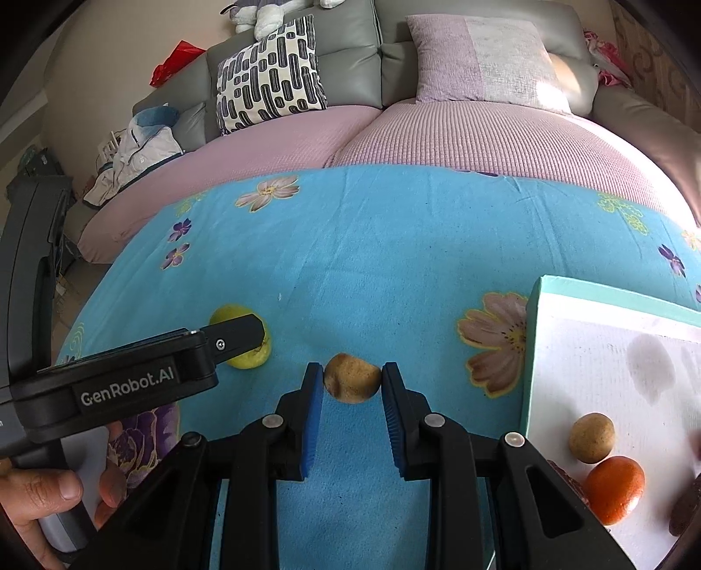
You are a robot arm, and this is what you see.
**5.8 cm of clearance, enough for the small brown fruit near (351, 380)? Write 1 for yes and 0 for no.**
1

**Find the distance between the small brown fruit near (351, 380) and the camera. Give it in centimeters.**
11.0

